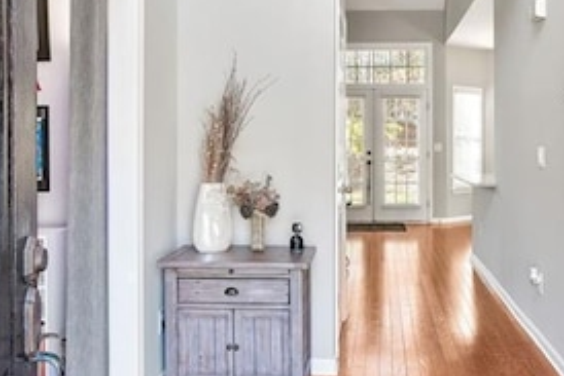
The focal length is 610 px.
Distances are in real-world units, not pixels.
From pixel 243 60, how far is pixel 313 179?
73 cm

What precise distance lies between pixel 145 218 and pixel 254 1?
4.17 feet

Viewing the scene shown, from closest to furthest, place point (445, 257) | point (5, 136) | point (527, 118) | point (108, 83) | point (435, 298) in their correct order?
1. point (5, 136)
2. point (108, 83)
3. point (527, 118)
4. point (435, 298)
5. point (445, 257)

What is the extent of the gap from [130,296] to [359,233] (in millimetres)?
6054

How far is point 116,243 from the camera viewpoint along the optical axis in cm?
290

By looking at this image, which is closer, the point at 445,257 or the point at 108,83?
the point at 108,83

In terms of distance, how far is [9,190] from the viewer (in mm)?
1063

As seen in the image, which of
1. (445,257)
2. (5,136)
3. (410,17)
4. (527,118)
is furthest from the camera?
(410,17)

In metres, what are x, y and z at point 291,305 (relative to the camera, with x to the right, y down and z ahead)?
(0.06, 0.55, 2.95)

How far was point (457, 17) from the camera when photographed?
276 inches

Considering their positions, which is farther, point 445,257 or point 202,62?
point 445,257

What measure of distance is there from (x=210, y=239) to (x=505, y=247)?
2.52 metres

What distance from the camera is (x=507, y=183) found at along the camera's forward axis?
443cm

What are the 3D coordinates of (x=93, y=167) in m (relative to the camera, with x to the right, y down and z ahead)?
(-0.82, -0.10, 2.86)

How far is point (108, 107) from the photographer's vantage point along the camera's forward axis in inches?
113

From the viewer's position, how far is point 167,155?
3.22 meters

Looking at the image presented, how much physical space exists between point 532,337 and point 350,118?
6.02 meters

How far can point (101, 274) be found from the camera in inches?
114

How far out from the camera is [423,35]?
9.18 m

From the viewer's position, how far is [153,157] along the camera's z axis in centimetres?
305

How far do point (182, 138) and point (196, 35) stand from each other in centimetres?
55

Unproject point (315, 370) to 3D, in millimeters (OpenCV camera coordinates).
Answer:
(201, 983, 3349)

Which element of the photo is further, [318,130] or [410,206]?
[410,206]
